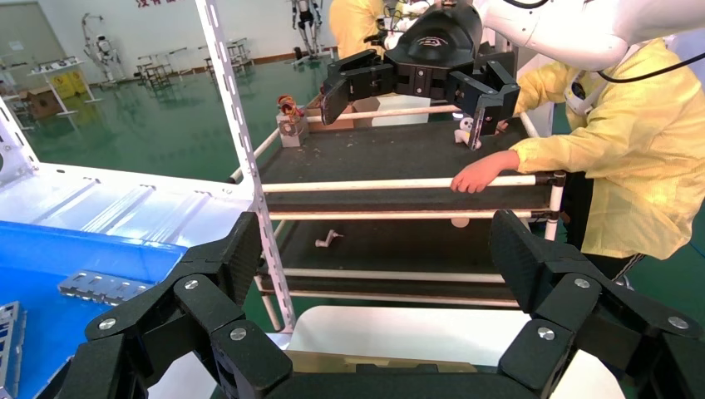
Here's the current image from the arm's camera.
Figure out whether pixel (429, 170) or pixel (155, 367) is nearer the camera. Tell me briefly. -> pixel (155, 367)
Estimate the true distance between pixel (339, 143) and pixel (429, 170). Tell me briefly. -> Around 1.6 feet, point to point.
I'm trying to tell which is farther from the camera, pixel (451, 270) or pixel (653, 173). Answer in a sentence. -> Pixel (451, 270) is more distant.
what depth is pixel (172, 205) at
Tell me briefly. -> Around 2.1 feet.
Distance of pixel (346, 238) from the lens? Tell me briefly. -> 5.5 feet from the camera.
Now find how far pixel (155, 367) is from pixel (346, 238). Tell me briefly. -> Approximately 5.2 feet.
Could you estimate how far pixel (339, 143) is from the camera? Tell me briefly. -> Roughly 5.4 feet.
